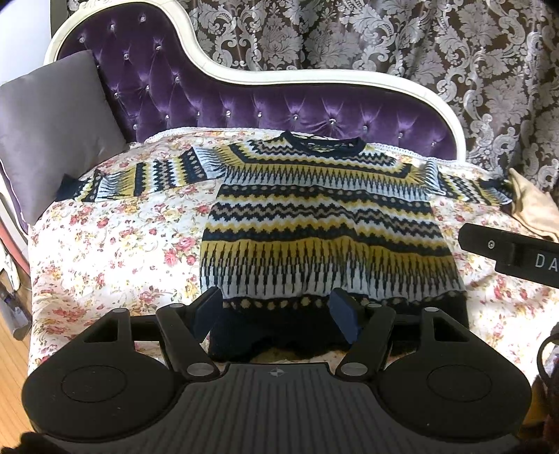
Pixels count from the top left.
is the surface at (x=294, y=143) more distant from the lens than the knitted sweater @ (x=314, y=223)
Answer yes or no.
yes
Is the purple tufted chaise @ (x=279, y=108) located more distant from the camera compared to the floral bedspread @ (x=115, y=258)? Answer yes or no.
yes
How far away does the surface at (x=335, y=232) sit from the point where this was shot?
35.3 centimeters
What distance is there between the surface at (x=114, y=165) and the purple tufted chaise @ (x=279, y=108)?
44.2 centimeters
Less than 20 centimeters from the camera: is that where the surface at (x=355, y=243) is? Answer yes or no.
no
